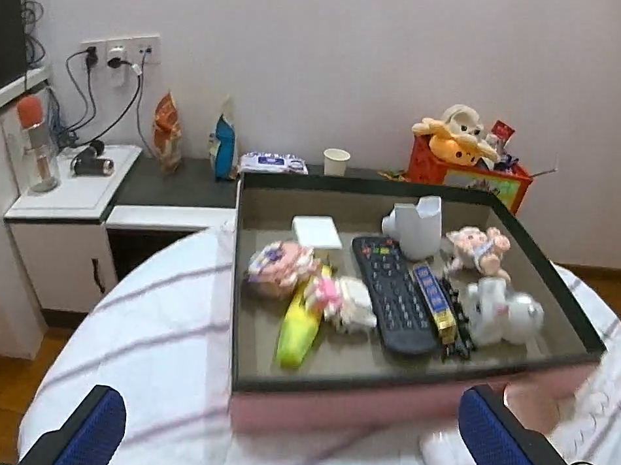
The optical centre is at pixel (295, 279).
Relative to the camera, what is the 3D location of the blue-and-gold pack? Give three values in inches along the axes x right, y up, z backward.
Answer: (4.6, -0.7, -12.4)
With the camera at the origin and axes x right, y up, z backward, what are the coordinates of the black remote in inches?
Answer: (3.3, -0.7, -12.7)
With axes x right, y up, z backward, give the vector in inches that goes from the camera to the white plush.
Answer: (6.4, -1.1, -11.2)
